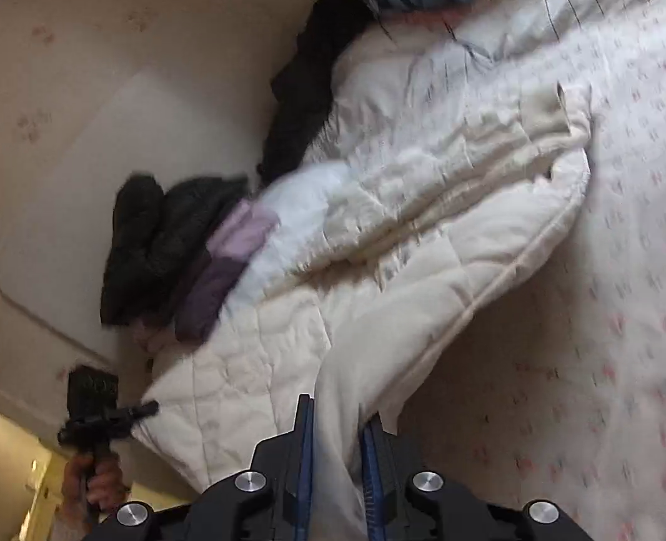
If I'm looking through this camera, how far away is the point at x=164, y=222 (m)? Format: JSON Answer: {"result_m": 0.710}
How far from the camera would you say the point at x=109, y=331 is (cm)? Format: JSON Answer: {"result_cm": 88.3}
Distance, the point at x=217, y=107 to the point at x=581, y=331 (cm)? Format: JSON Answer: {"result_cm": 116.5}
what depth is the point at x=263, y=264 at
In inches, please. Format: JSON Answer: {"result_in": 29.0}
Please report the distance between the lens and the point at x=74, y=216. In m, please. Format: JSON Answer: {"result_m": 0.853}
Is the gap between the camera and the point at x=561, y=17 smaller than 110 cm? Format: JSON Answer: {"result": true}
